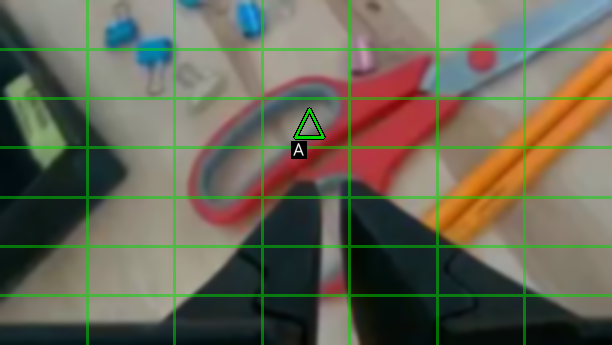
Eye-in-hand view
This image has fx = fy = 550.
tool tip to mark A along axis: 10.3 cm
